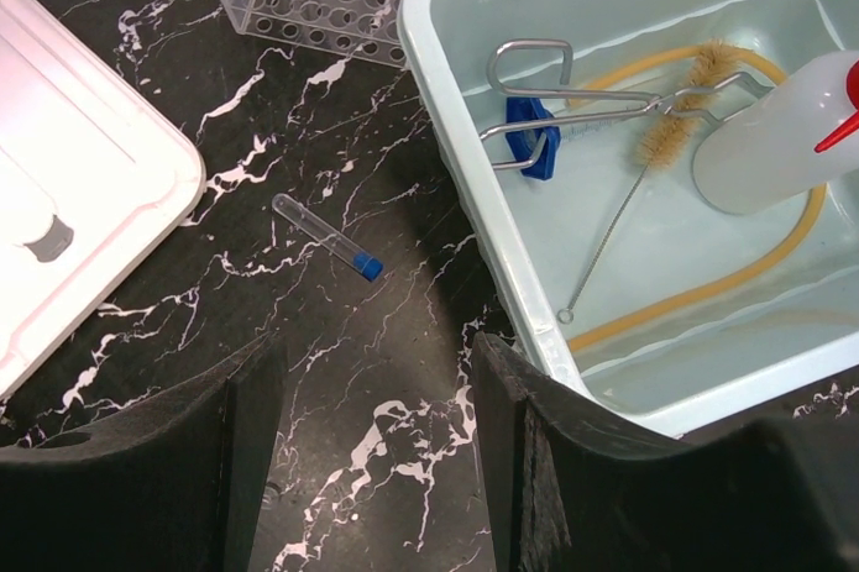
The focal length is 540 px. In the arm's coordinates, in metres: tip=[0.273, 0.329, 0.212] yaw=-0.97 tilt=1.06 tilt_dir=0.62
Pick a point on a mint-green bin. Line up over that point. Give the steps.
Mint-green bin: at (829, 12)
Where the gripper would land: (396, 367)
Offset right in the picture ≈ 0.273 m
Offset up in the picture ≈ 0.213 m
Picture right, in the arm's axes = (cos(yaw), sin(yaw)) = (cos(-0.97), sin(-0.97)) = (0.565, -0.825)
Picture up, in the arm's axes = (-sin(yaw), cos(yaw)) = (0.825, 0.565)
Move = offset right × picture right + offset up × picture up = 0.273 × (0.565, -0.825) + 0.213 × (0.825, 0.565) = (0.330, -0.105) m
Goal = tip + move = (0.273, 0.329) + (0.330, -0.105) = (0.603, 0.224) m
Length of the move = √(0.330² + (-0.105)²) = 0.346 m
Lined up before the move (within 0.02 m)? 0.346 ≥ 0.02, so no
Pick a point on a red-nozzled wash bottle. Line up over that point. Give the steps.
Red-nozzled wash bottle: at (747, 179)
Where the gripper would land: (396, 367)
Offset right in the picture ≈ 0.209 m
Offset up in the picture ≈ 0.105 m
Picture right, in the arm's axes = (cos(yaw), sin(yaw)) = (cos(-0.97), sin(-0.97)) = (0.565, -0.825)
Picture up, in the arm's axes = (-sin(yaw), cos(yaw)) = (0.825, 0.565)
Move = offset right × picture right + offset up × picture up = 0.209 × (0.565, -0.825) + 0.105 × (0.825, 0.565) = (0.205, -0.113) m
Goal = tip + move = (0.273, 0.329) + (0.205, -0.113) = (0.478, 0.216) m
Length of the move = √(0.205² + (-0.113)²) = 0.234 m
Lined up before the move (within 0.02 m)? 0.234 ≥ 0.02, so no
